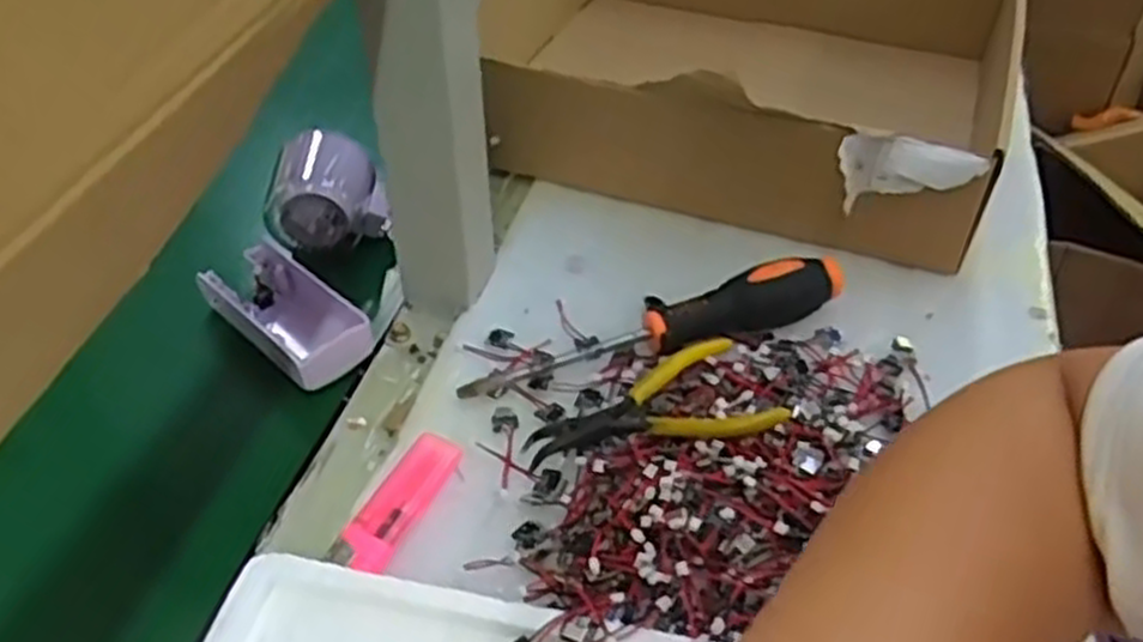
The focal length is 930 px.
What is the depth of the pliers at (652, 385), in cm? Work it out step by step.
Edges: (521, 450), (779, 408)
Physical span across the line of sight ≈ 12.0 cm
Apparent span = √((779 − 521)² + (450 − 408)²) = 261 px
Depth = focal length × physical span / apparent span = 930 × 12.0 / 261 = 42.8 cm
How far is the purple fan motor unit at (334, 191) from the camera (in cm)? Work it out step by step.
Edges: (263, 219), (390, 219)
Physical span across the line of sight ≈ 7.5 cm
Apparent span = 390 − 263 = 127 px
Depth = focal length × physical span / apparent span = 930 × 7.5 / 127 = 54.9 cm
